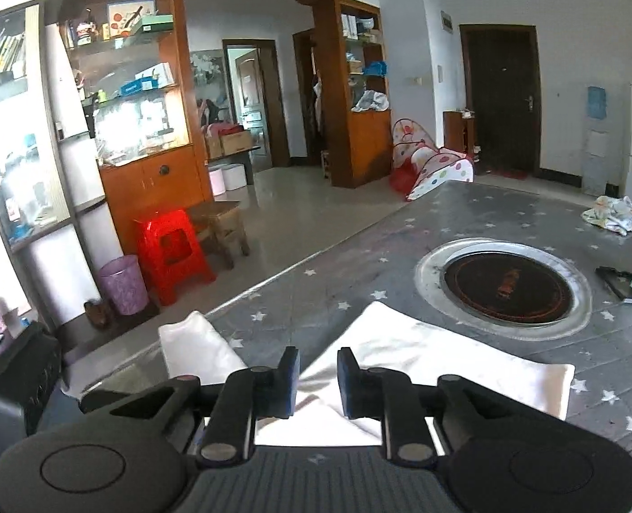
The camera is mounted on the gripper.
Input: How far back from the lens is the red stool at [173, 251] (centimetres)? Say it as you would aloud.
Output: one hundred eighty-four centimetres
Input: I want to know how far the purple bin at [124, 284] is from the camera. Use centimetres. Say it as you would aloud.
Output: one hundred fifty-six centimetres
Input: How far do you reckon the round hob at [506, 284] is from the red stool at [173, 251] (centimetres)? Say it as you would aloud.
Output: one hundred seventy-seven centimetres
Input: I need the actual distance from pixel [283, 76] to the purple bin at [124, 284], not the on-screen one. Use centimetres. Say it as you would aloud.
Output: four hundred thirteen centimetres
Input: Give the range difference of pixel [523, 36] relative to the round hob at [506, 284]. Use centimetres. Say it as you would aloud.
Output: two hundred forty-three centimetres
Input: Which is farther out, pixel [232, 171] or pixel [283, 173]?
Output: pixel [283, 173]
